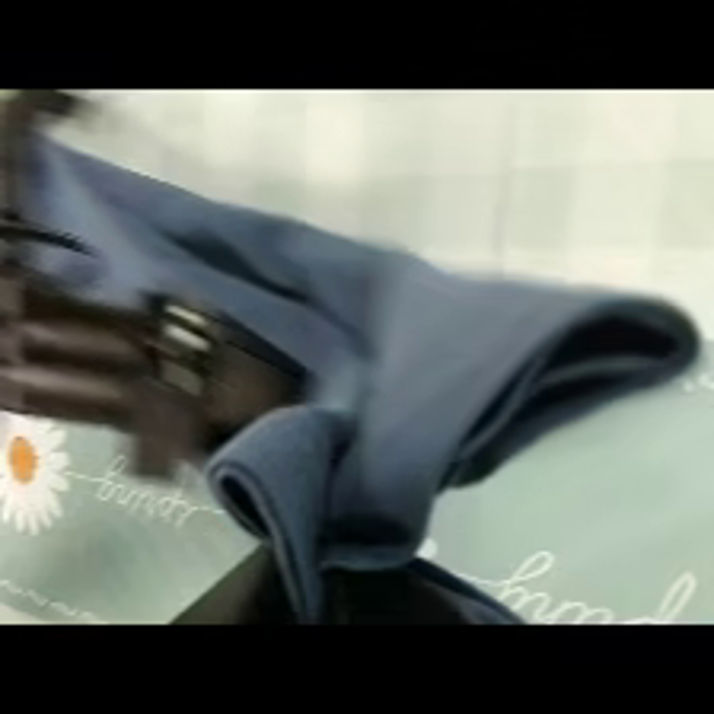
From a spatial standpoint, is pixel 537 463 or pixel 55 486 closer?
pixel 537 463

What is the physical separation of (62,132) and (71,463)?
252 mm

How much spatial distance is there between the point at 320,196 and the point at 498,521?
210 millimetres

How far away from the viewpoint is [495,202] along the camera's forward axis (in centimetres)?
37.1

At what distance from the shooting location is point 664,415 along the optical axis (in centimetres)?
33.4

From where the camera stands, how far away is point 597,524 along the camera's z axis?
355 mm

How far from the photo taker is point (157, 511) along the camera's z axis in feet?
1.718

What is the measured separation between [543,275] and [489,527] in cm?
13.3

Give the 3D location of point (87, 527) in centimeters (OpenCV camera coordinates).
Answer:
(-17.3, 10.2, 56.8)

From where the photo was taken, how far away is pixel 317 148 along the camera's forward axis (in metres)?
0.428

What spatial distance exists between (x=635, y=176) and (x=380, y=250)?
13.2cm

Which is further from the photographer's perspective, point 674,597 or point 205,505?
point 205,505

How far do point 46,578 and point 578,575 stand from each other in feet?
1.399

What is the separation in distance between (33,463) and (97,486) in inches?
3.11

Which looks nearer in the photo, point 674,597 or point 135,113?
point 674,597

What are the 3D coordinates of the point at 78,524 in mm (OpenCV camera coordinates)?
(-182, 100, 574)

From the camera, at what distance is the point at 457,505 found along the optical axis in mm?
395

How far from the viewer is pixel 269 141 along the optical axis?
0.446m

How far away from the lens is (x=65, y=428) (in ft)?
1.882

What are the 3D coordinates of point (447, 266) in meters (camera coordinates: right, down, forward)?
(0.073, -0.069, 0.388)

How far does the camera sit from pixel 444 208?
386mm
